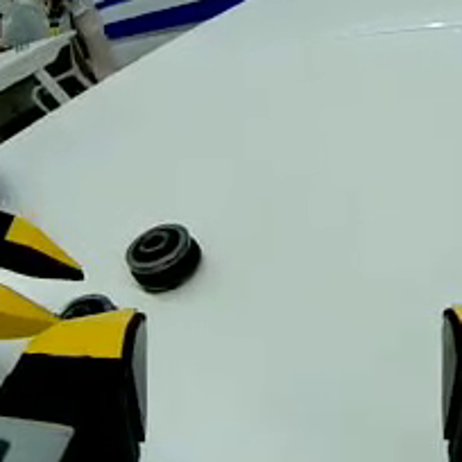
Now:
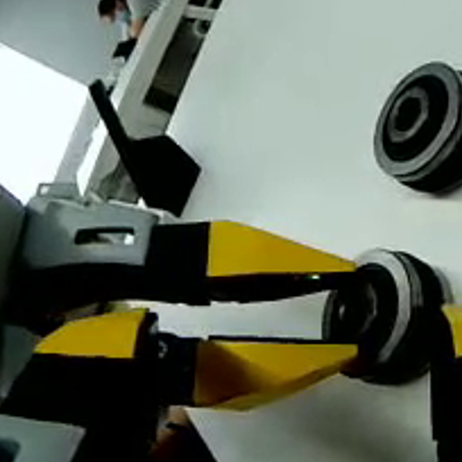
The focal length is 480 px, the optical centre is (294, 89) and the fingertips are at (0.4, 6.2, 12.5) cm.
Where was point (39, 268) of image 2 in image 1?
out of view
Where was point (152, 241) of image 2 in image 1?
out of view
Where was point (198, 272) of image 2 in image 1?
out of view
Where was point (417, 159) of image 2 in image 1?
[145, 264]
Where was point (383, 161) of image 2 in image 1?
[129, 255]
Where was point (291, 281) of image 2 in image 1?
[53, 266]
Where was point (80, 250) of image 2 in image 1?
out of view
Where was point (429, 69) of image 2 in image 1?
[177, 227]
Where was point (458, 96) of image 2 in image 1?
[182, 247]
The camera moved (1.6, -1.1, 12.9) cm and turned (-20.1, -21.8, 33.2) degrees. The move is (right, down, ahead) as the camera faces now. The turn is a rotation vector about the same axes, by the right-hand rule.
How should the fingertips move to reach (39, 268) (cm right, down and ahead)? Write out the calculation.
Same point in image 1: out of view, so can't triangulate
Depth by eye ≈ 14.1 cm
Right of the camera ≈ -8.8 cm
Down from the camera ≈ 6.2 cm
From the fingertips = (right, down, depth) - fingertips = (-8.8, 6.2, 14.1) - (0.4, 6.2, 12.5) = (-9.2, 0.0, 1.6) cm
Between the fingers? no
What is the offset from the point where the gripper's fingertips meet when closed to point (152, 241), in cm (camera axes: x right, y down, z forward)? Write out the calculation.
Same point in image 1: out of view, so can't triangulate
Depth by eye ≈ 15.0 cm
Right of the camera ≈ -4.8 cm
Down from the camera ≈ 5.1 cm
From the fingertips = (right, down, depth) - fingertips = (-4.8, 5.1, 15.0) - (0.4, 6.2, 12.5) = (-5.2, -1.1, 2.5) cm
Between the fingers? no
